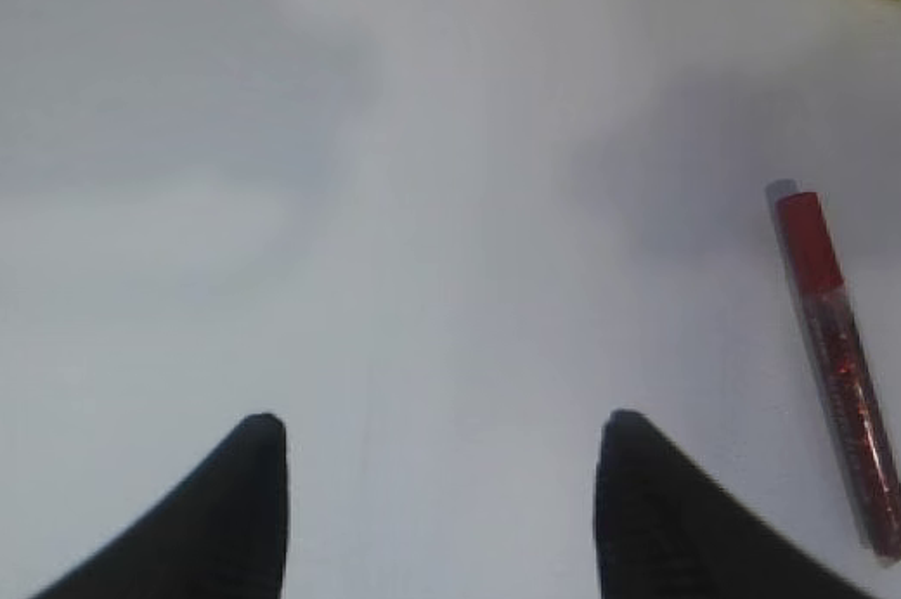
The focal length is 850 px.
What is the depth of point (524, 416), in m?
0.284
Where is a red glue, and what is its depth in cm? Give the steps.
Location: (842, 369)
Opposite edges: (793, 194), (898, 560)
Size in pixels = √((898 − 793)² + (560 − 194)²) = 381 px
Real size ≈ 12.7 cm
Depth = focal length × real size / size in pixels = 850 × 12.7 / 381 = 28.3 cm
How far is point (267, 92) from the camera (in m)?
0.274
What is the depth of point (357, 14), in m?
0.276
